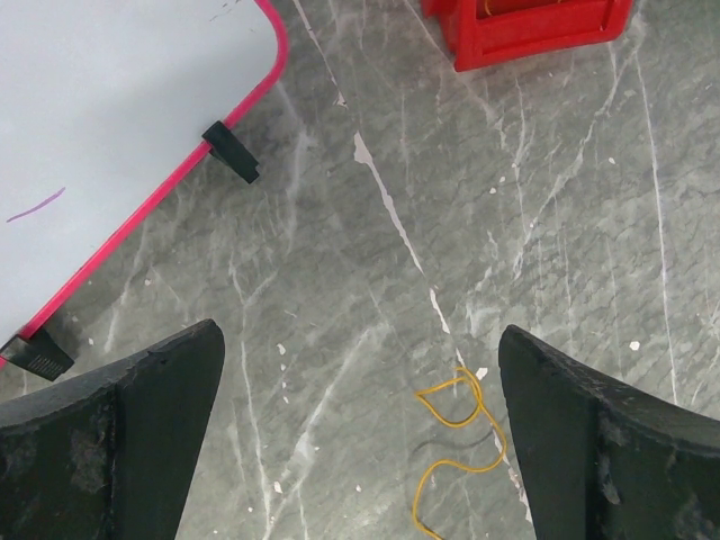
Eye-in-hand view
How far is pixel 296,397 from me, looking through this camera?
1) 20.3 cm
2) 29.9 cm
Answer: 2)
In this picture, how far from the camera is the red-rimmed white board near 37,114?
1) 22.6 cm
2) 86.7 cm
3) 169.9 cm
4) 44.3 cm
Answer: 1)
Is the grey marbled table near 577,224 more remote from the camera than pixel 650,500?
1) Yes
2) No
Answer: 1)
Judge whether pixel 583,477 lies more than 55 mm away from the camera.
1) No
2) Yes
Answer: 2)
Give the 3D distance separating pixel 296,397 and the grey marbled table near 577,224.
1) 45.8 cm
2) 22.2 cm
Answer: 2)
